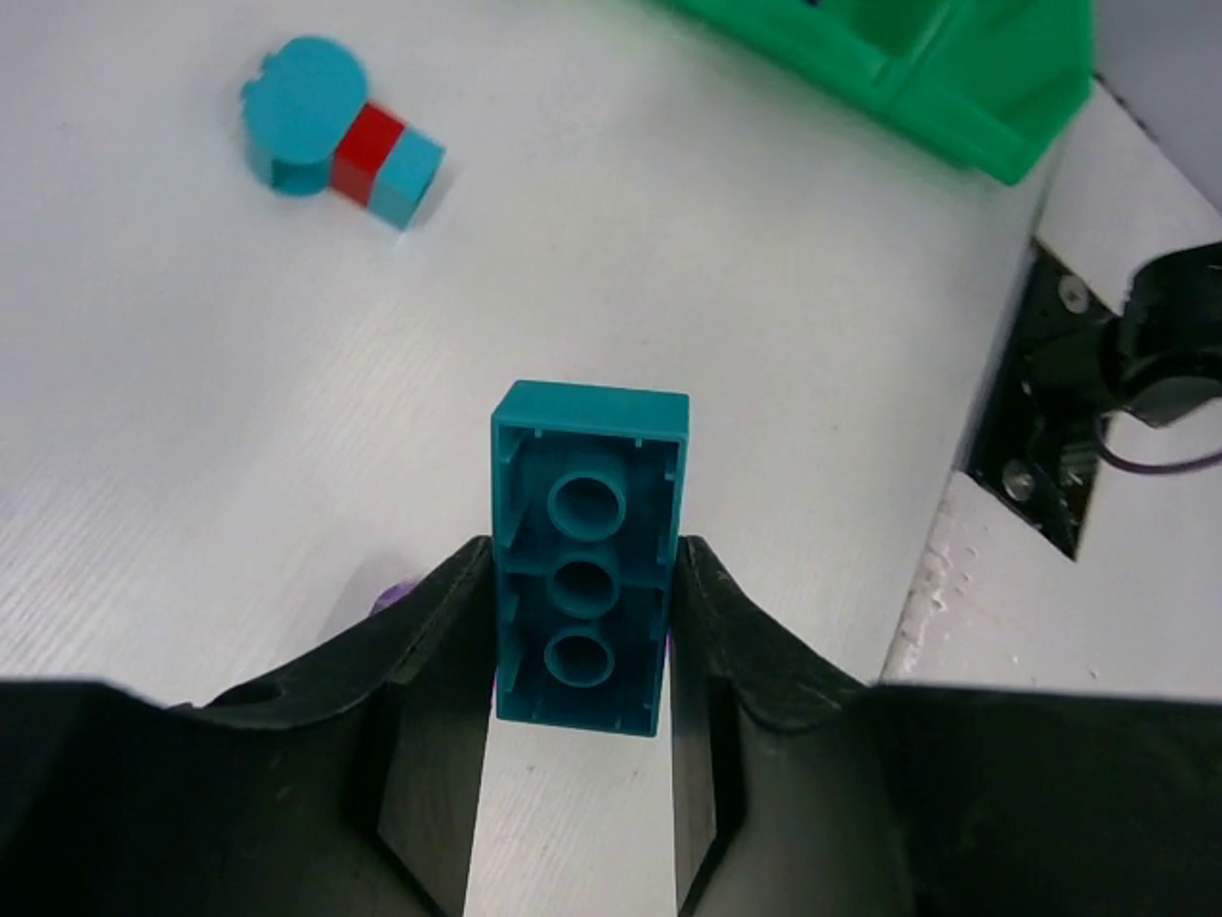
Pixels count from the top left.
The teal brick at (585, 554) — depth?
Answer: about 125 millimetres
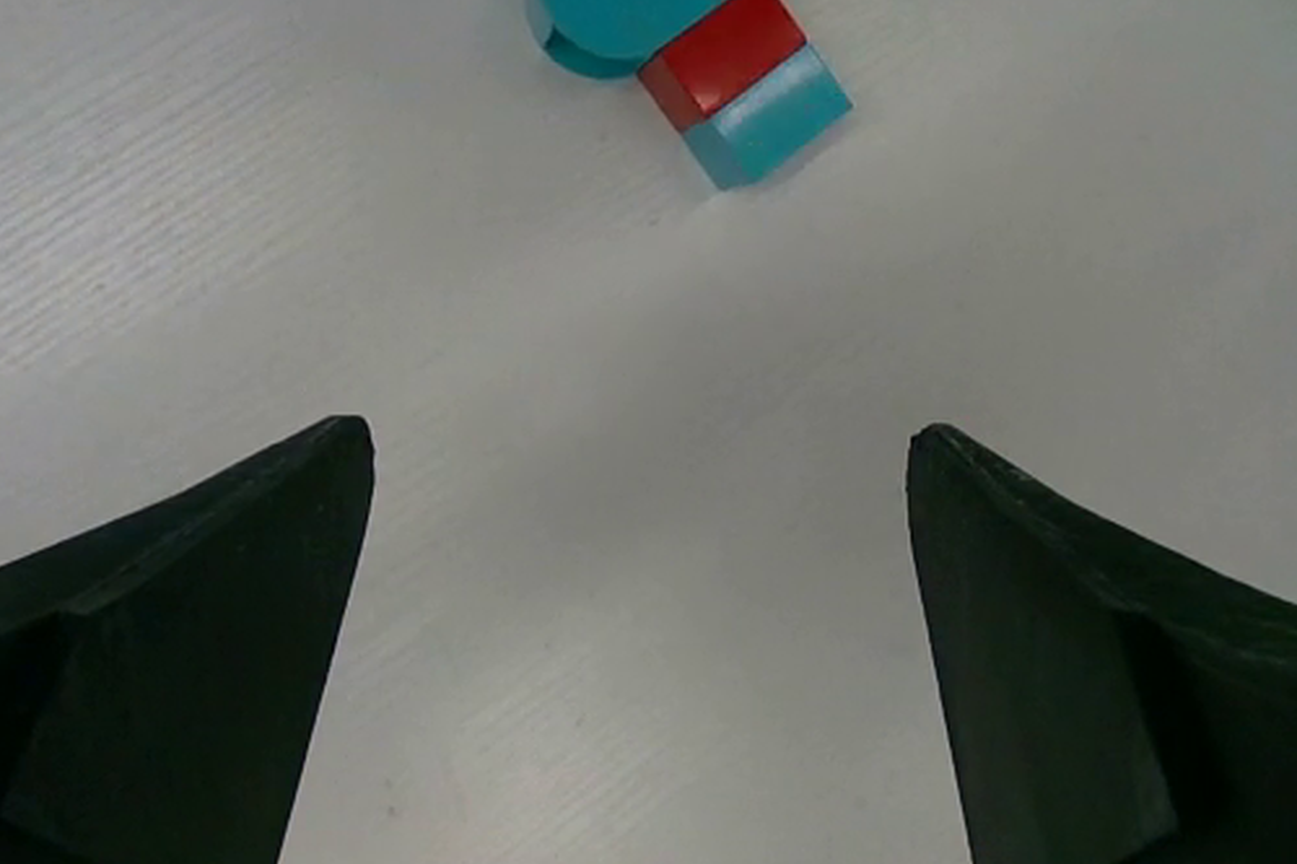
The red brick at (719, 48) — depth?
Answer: about 236 millimetres
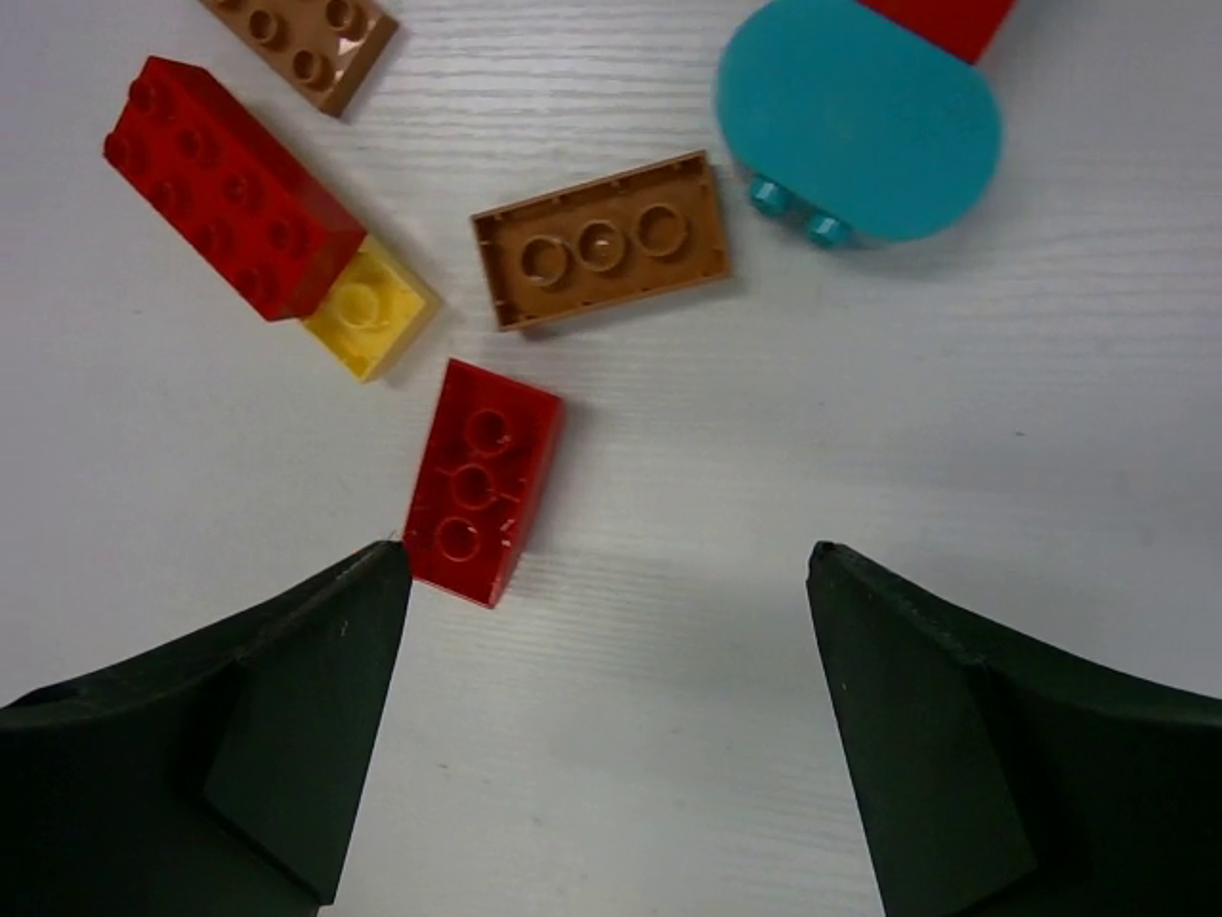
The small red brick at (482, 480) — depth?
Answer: about 206 millimetres
